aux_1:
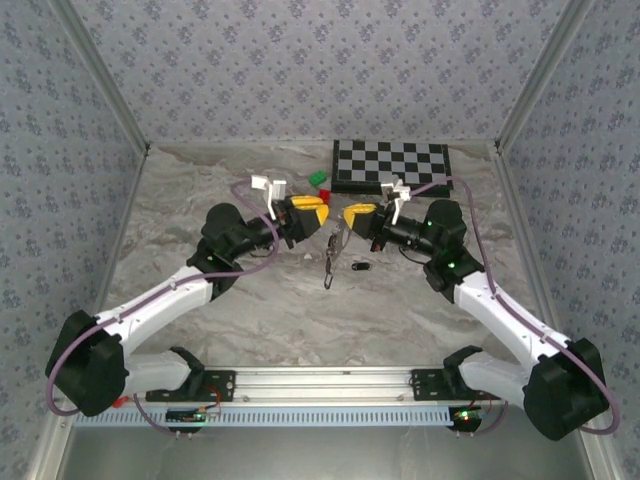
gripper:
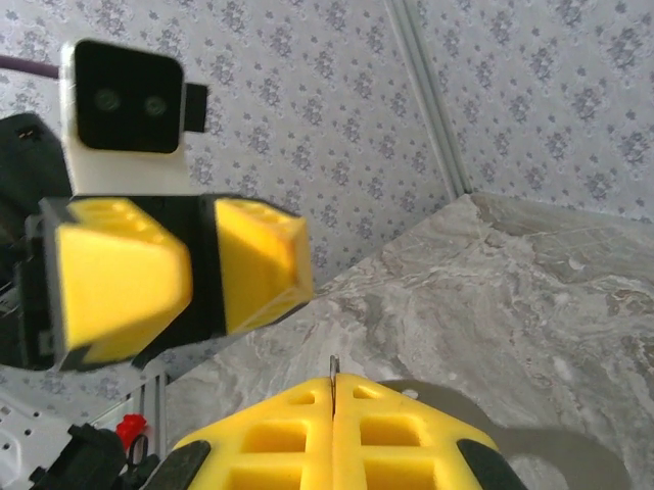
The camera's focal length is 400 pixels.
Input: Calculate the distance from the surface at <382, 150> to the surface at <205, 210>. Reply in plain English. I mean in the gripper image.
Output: I get 68.8 centimetres.
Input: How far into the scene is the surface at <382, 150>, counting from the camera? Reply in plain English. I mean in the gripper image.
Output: The depth is 82.2 centimetres.
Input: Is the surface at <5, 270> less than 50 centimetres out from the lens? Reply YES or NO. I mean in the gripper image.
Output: YES
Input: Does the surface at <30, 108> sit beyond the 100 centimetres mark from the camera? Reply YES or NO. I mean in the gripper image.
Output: NO
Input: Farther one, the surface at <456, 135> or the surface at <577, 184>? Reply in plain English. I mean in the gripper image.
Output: The farther one is the surface at <456, 135>.
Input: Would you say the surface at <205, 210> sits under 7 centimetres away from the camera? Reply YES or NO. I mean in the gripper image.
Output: NO
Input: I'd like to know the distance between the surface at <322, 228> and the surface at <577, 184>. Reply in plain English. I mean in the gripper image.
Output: Close to 45.3 centimetres.
